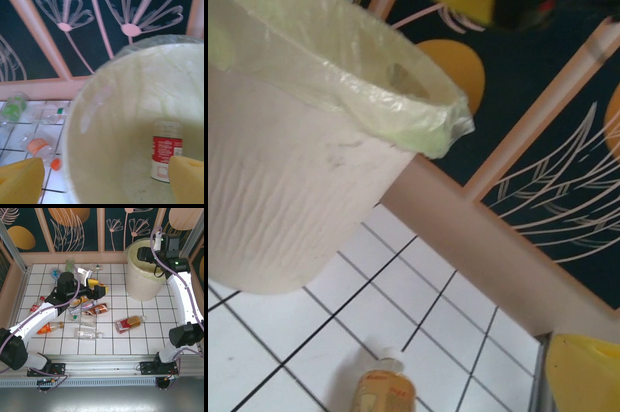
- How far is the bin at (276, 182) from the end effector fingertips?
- 24.7 cm
